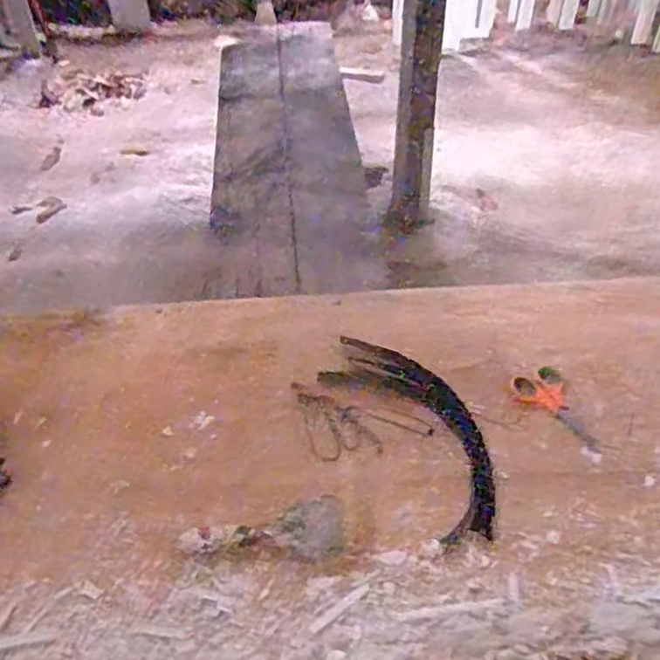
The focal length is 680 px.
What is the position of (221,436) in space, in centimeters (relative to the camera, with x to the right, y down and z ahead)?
(-11.7, 11.5, 73.4)

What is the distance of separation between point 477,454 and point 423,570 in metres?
0.14

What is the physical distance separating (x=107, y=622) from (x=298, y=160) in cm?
129.8

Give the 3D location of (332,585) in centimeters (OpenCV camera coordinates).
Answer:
(0.2, 22.3, 59.7)

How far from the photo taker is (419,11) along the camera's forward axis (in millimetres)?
1792

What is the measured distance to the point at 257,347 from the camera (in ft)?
2.71

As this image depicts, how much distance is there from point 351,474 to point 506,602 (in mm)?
190

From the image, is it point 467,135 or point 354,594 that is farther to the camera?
point 467,135

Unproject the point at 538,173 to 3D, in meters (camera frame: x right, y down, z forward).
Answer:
(0.764, -0.575, 2.503)

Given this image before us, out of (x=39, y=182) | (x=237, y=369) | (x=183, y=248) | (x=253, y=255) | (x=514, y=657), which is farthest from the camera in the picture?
(x=39, y=182)

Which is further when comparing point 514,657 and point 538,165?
point 538,165

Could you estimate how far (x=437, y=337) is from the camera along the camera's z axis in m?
0.83

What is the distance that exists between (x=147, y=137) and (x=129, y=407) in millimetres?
2205

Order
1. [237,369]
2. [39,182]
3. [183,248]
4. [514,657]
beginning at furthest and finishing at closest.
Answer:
[39,182], [183,248], [237,369], [514,657]

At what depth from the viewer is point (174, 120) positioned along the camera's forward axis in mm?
2790

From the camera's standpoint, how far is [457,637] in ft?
1.84

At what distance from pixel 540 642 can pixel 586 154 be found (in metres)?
2.40

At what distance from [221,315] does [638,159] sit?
2194mm

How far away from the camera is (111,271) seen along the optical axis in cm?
217.8

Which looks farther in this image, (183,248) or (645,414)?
(183,248)

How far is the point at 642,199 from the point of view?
233.6 cm

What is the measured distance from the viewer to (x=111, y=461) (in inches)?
27.85

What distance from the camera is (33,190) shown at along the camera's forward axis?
2.35m
